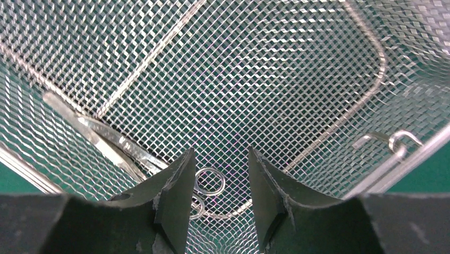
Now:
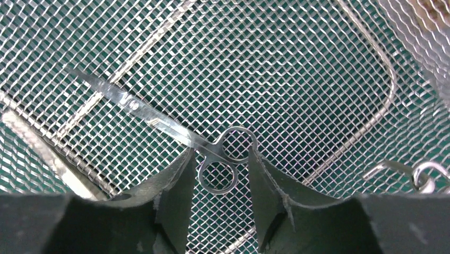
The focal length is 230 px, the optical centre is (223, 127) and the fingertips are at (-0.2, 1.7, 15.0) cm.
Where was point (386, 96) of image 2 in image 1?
[377, 77]
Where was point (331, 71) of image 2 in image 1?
[329, 56]
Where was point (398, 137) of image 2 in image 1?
[385, 112]
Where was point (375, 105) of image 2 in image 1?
[367, 84]
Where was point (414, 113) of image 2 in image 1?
[401, 91]
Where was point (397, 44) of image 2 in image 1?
[387, 30]
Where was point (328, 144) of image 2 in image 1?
[325, 120]
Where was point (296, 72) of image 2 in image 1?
[298, 57]
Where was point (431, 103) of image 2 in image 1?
[416, 82]
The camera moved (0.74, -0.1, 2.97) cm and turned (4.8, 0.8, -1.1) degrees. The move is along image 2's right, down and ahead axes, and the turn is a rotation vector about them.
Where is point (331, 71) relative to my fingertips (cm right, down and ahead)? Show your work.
Same point in image 1: (329, 56)
Lens distortion: small
Without the rotation = (329, 56) rotated by (-4.8, -0.8, 1.1) degrees = (324, 79)
Shift in y = 79 - 71 = 8 px, too small to triangulate
Depth ≈ 16.4 cm
Right of the camera = (x - centre x) × depth / focal length = (331 - 223) × 16.4 / 230 = 7.7 cm
Down from the camera = (y - centre y) × depth / focal length = (71 - 127) × 16.4 / 230 = -4.0 cm
From the fingertips = (right, down, depth) - fingertips = (7.7, -4.0, 16.4) - (-0.2, 1.7, 15.0) = (7.9, -5.7, 1.4) cm
Between the fingers? no
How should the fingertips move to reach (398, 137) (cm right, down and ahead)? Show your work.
Same point in image 1: (385, 112)
Lens distortion: small
Without the rotation = (385, 112) rotated by (-4.8, -0.8, 1.1) degrees = (380, 134)
Shift in x = 380 - 398 = -18 px
Pixels from centre = 380 - 223 = 157 px
Depth = (focal length × move right - pixels from centre × move ahead) / shift = (230 × 0.74 - 157 × 2.97) / (-18) = (170.2 - 466.29) / (-18) = -296.09 / (-18) = 16.4 cm
Right of the camera = (x - centre x) × depth / focal length = (398 - 223) × 16.4 / 230 = 12.5 cm
Down from the camera = (y - centre y) × depth / focal length = (137 - 127) × 16.4 / 230 = 0.7 cm
From the fingertips = (right, down, depth) - fingertips = (12.5, 0.7, 16.4) - (-0.2, 1.7, 15.0) = (12.7, -1.0, 1.4) cm
Between the fingers? no
